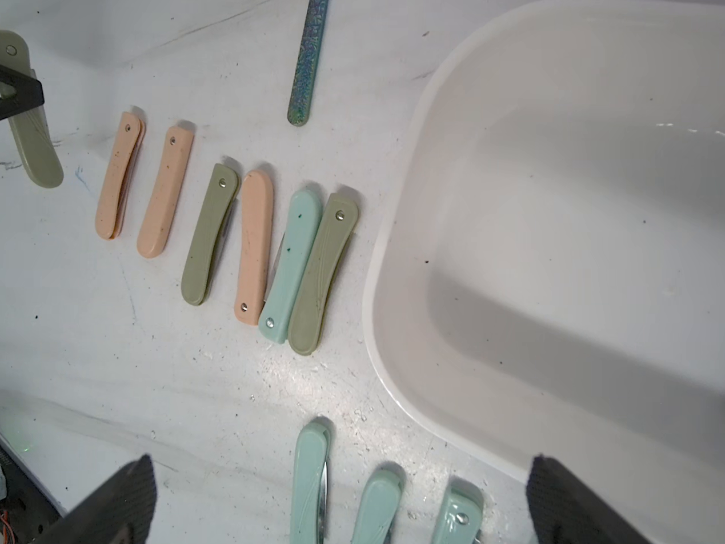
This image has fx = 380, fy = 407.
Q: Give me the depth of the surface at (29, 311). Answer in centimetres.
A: 36.9
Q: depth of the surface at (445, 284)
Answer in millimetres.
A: 226
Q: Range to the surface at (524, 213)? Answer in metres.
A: 0.211
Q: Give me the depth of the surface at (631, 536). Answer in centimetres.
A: 7.2
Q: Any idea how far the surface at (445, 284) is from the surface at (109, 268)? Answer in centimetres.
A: 28.7
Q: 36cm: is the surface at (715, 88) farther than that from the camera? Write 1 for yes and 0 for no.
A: 0
